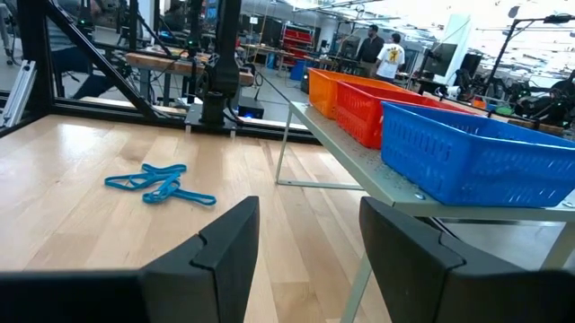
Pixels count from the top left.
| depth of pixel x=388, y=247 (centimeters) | 8 |
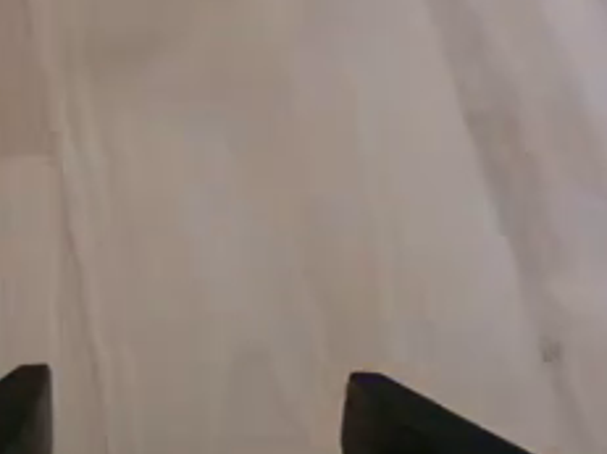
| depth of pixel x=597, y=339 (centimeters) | 20 |
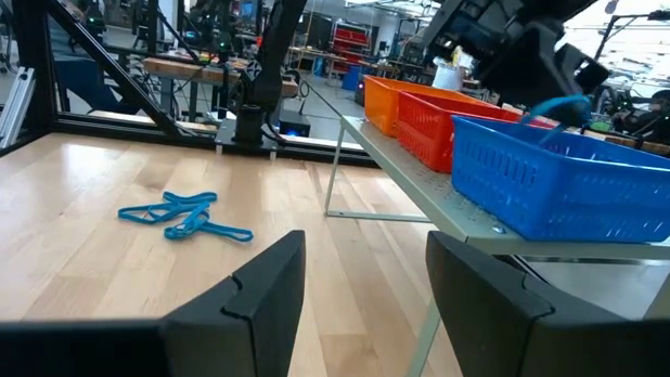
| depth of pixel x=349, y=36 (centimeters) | 447 |
